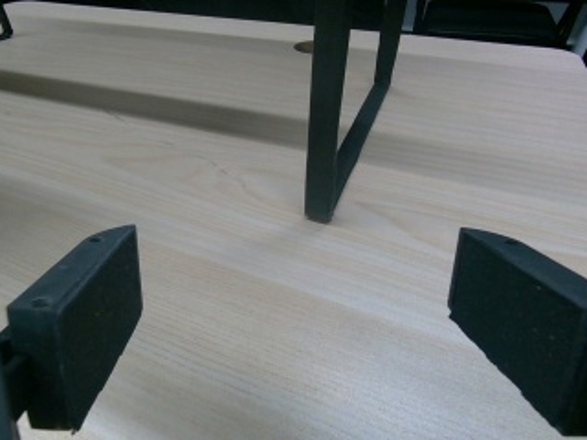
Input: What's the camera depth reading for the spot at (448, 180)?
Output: The distance from the camera to the spot at (448, 180) is 15.7 centimeters.
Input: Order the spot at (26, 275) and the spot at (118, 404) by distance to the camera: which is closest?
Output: Measured from the camera, the closer of the spot at (26, 275) and the spot at (118, 404) is the spot at (118, 404).
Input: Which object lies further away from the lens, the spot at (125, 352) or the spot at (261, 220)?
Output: Looking at the spot at (125, 352) and the spot at (261, 220), the one further back is the spot at (261, 220).
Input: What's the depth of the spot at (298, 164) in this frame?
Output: The photo places the spot at (298, 164) at a depth of 16.3 centimeters.
